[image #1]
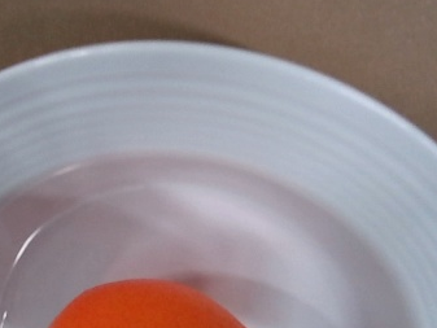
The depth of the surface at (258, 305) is 166 millimetres.
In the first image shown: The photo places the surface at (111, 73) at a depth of 119 millimetres.
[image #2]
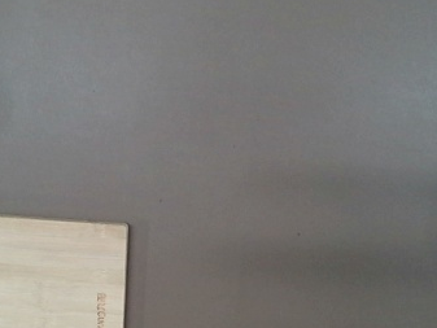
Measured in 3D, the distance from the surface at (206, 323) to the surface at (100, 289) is 135 millimetres.
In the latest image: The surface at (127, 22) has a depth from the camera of 569 millimetres.
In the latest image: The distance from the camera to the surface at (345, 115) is 590 millimetres.
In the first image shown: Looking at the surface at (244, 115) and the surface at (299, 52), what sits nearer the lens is the surface at (244, 115).
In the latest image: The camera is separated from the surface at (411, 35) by 587 millimetres.
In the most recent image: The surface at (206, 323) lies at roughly 600 millimetres from the camera.
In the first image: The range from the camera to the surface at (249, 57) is 114 millimetres.
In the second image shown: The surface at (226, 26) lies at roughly 575 millimetres from the camera.
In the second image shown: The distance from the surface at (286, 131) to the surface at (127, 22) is 217 millimetres.
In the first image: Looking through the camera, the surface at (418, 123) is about 150 millimetres away.
